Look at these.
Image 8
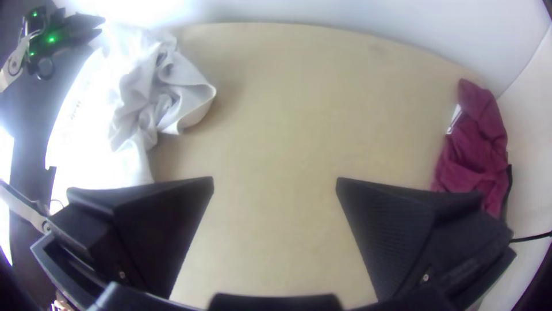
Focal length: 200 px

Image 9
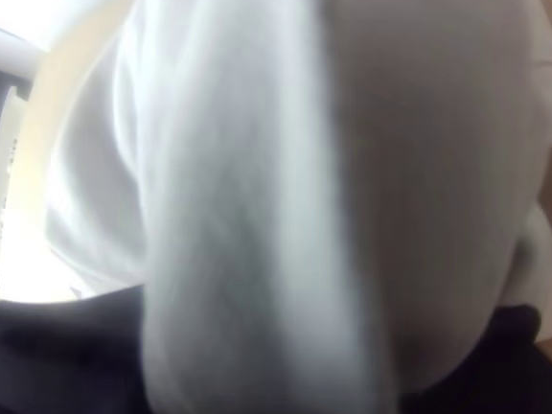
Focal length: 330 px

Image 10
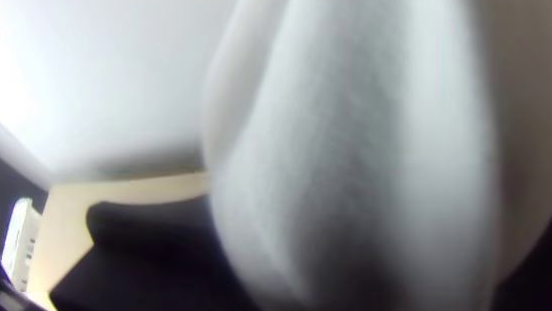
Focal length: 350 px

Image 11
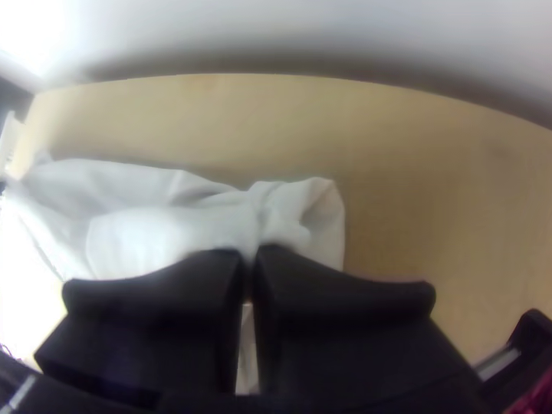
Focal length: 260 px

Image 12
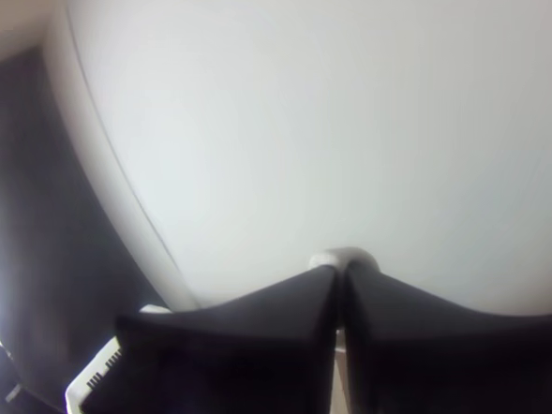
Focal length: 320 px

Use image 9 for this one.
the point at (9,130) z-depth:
49 centimetres
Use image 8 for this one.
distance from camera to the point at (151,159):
30 centimetres
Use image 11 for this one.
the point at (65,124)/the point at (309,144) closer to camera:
The point at (309,144)
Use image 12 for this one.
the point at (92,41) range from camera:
85 centimetres
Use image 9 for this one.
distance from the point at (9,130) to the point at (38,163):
27 centimetres
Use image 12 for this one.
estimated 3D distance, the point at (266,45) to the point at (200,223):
57 centimetres
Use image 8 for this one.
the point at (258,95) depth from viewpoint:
32 centimetres
